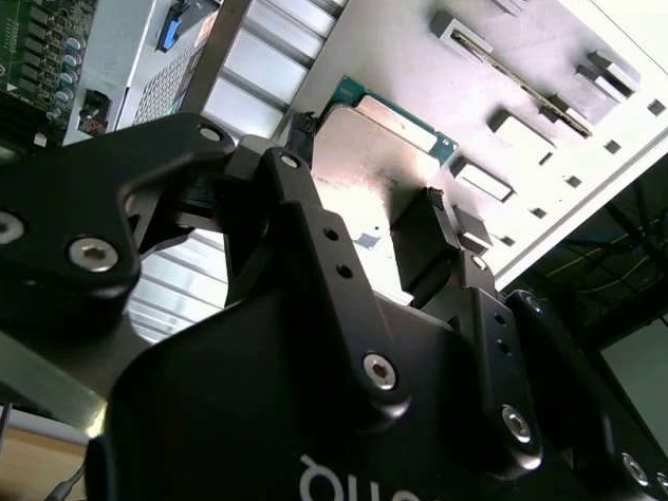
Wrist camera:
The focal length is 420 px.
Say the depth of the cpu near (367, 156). About 0.143 m.
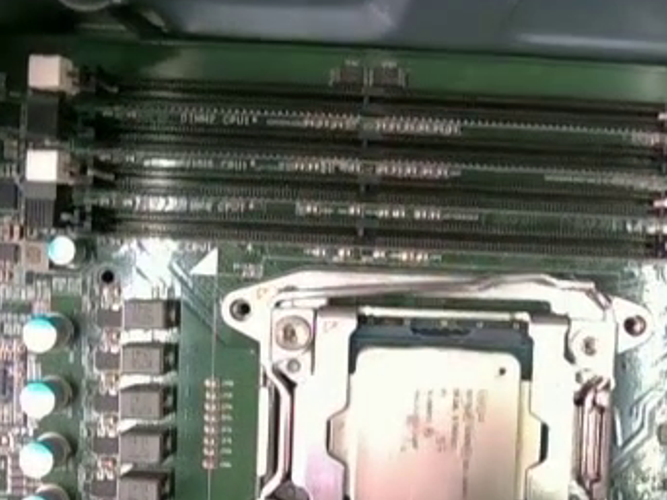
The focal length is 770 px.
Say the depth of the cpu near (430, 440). About 0.176 m.
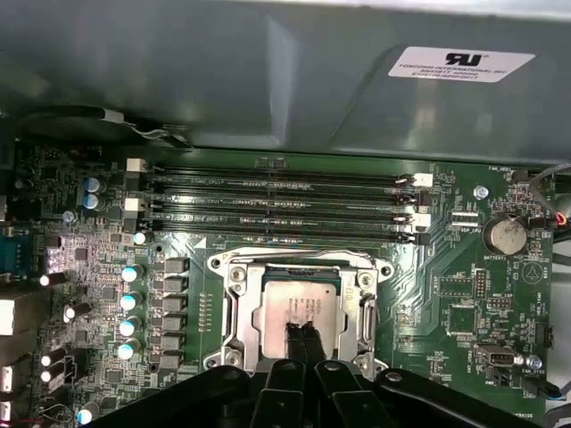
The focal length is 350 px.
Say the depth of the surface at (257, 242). About 0.198 m.
